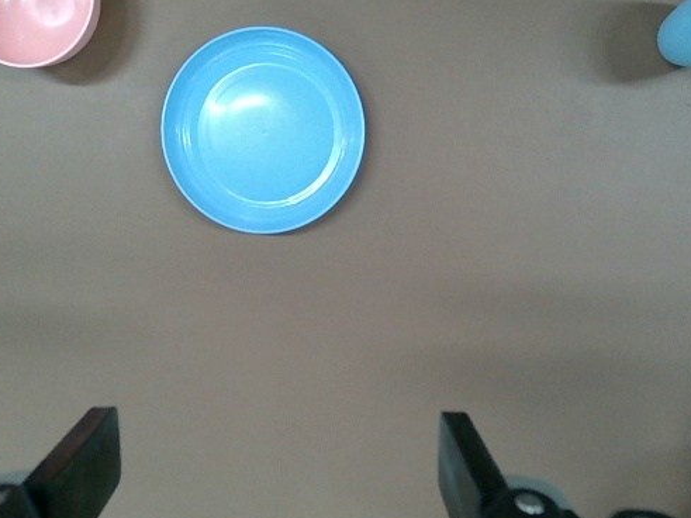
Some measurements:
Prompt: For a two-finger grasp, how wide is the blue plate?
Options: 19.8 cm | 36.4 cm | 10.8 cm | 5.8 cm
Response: 19.8 cm

